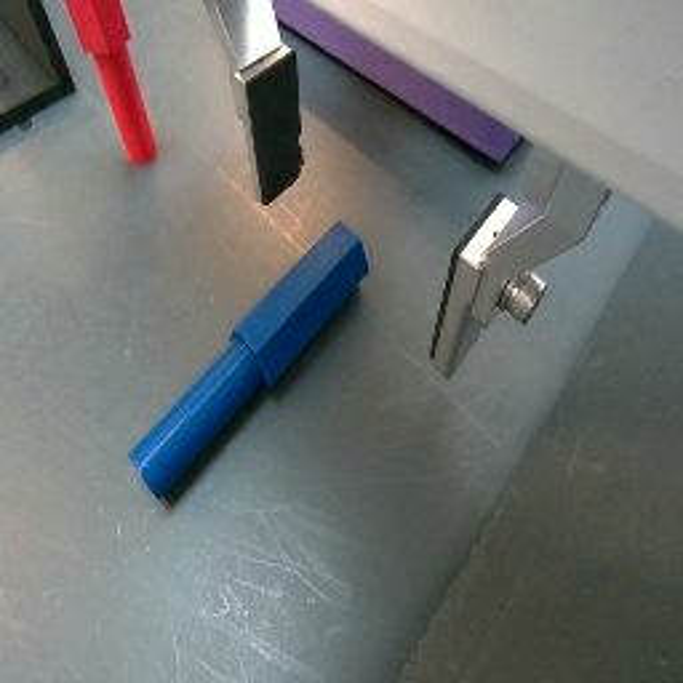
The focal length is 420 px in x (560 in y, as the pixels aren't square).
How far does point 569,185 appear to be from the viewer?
0.268ft

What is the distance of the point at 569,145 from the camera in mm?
62

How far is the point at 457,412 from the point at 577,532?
2.06 inches

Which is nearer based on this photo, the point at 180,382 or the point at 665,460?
the point at 665,460

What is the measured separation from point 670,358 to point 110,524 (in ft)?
0.598

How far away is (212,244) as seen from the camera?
0.188 metres

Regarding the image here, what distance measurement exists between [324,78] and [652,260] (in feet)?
0.593

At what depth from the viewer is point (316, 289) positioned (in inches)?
5.99

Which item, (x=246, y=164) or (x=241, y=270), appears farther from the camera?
(x=246, y=164)

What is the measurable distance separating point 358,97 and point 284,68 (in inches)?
3.73

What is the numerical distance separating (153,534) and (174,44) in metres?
0.231

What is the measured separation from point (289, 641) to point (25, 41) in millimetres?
280

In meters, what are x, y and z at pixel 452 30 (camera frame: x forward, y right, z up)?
(0.067, 0.019, 0.038)

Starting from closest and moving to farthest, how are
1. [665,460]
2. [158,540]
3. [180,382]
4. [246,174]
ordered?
[665,460], [158,540], [180,382], [246,174]

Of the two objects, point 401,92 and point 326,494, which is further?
point 401,92

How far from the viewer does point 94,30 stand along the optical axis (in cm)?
16.6

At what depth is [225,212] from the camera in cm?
19.7

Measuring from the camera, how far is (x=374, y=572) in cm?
12.9

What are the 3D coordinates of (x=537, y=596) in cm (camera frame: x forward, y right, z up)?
(10.2, 5.1, -4.8)

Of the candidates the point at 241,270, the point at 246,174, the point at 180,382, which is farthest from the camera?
the point at 246,174

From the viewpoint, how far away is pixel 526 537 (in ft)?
0.379

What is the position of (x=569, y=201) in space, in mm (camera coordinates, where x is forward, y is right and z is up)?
(83, 48, 21)

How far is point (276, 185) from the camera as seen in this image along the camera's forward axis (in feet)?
0.567
